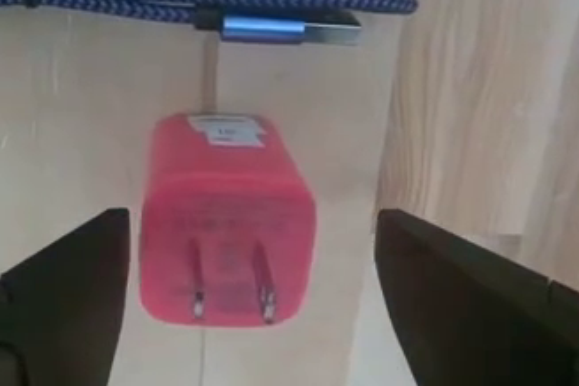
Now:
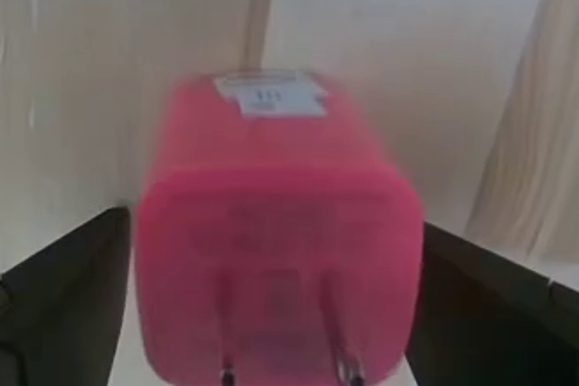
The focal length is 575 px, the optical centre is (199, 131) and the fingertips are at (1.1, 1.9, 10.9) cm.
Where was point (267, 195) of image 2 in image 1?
[220, 200]
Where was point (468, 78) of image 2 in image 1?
[355, 115]
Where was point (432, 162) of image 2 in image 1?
[341, 170]
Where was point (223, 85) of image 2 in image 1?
[195, 123]
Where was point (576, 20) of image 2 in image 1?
[420, 70]
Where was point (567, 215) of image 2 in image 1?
[442, 198]
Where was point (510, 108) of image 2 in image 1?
[389, 133]
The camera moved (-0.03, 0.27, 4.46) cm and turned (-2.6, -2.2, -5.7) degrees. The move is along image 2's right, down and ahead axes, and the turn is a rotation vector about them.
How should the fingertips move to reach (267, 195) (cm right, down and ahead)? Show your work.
Same point in image 1: (220, 200)
Lens distortion: small
Without the rotation = (220, 200) rotated by (2.6, 2.2, 5.7) degrees = (236, 177)
Parallax in x = 236 - 267 = -31 px
Pixels from centre = 236 - 199 = 37 px
Depth = (focal length * move right - pixels from centre * move ahead) / parallax = (575 * (-0.03) - 37 * 4.46) / (-31) = (-17.25 - 165.02) / (-31) = -182.27 / (-31) = 5.9 cm
Right of the camera = (x - centre x) * depth / focal length = (267 - 199) * 5.9 / 575 = 0.7 cm
Down from the camera = (y - centre y) * depth / focal length = (195 - 131) * 5.9 / 575 = 0.7 cm
Offset = (right, down, depth) - fingertips = (0.7, 0.7, 5.9) - (1.1, 1.9, 10.9) = (-0.4, -1.2, -5.0) cm
Between the fingers? no
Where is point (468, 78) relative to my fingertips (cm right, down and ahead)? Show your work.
Same point in image 1: (355, 115)
Lens distortion: small
Without the rotation = (355, 115) rotated by (2.6, 2.2, 5.7) degrees = (381, 105)
Parallax in x = 381 - 468 = -87 px
Pixels from centre = 381 - 199 = 182 px
Depth = (focal length * move right - pixels from centre * move ahead) / parallax = (575 * (-0.03) - 182 * 4.46) / (-87) = (-17.25 - 811.72) / (-87) = -828.97 / (-87) = 9.5 cm
Right of the camera = (x - centre x) * depth / focal length = (468 - 199) * 9.5 / 575 = 4.4 cm
Down from the camera = (y - centre y) * depth / focal length = (78 - 131) * 9.5 / 575 = -0.9 cm
Offset = (right, down, depth) - fingertips = (4.4, -0.9, 9.5) - (1.1, 1.9, 10.9) = (3.3, -2.8, -1.4) cm
Between the fingers? no
